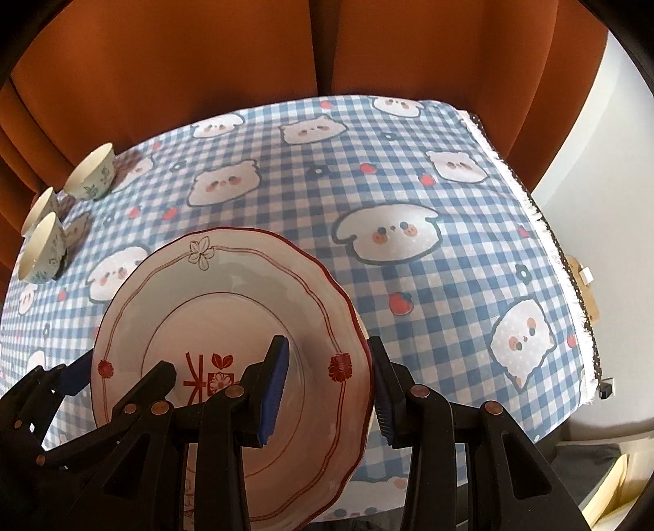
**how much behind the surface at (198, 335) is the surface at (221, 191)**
Roughly 0.149 m.

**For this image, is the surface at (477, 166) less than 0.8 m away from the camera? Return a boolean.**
True

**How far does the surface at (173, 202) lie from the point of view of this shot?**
Roughly 0.284 m.

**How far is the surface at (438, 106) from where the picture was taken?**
Roughly 0.380 m.

